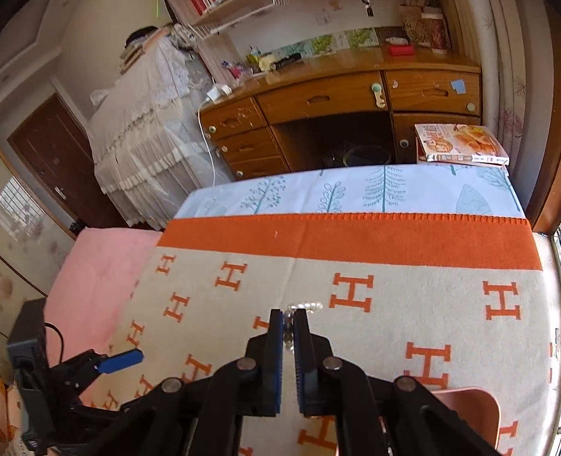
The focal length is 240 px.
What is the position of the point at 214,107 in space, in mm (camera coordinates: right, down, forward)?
(-296, -549, 962)

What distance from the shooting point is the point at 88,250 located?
1115 millimetres

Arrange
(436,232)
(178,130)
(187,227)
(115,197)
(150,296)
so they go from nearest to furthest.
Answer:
1. (436,232)
2. (150,296)
3. (187,227)
4. (178,130)
5. (115,197)

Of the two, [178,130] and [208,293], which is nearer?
[208,293]

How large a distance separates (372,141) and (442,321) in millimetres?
1016

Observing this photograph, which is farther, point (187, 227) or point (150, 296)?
point (187, 227)

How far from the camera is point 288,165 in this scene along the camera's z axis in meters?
1.101

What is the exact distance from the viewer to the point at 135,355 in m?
0.210

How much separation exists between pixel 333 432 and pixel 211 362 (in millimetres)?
166

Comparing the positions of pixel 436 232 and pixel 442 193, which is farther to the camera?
pixel 442 193

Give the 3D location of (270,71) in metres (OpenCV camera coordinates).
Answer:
(-0.059, -0.813, 1.059)

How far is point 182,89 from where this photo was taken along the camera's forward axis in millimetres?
1036

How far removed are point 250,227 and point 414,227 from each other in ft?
0.802

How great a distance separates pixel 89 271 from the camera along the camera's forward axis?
36.28 inches

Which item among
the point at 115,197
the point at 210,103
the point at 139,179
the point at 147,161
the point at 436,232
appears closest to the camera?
the point at 436,232

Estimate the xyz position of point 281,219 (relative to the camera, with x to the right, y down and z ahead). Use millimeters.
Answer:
(2, -13, 367)

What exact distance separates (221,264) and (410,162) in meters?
0.804

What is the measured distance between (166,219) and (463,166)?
1791mm

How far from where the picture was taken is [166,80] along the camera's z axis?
3.240ft

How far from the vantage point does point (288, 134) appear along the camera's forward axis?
1.049m

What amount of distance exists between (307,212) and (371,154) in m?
0.897

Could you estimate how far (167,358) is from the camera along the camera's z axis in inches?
11.04

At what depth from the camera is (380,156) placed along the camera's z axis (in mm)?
1048
